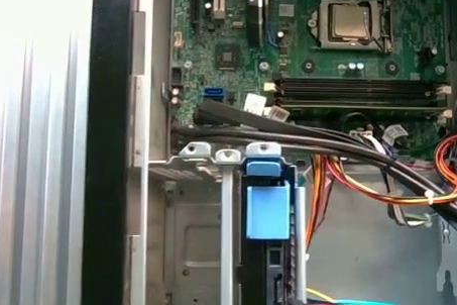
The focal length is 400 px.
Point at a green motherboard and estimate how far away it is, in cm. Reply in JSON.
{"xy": [353, 0], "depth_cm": 35.4}
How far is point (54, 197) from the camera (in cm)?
34.9
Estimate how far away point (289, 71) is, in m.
0.35
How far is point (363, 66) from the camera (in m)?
0.34
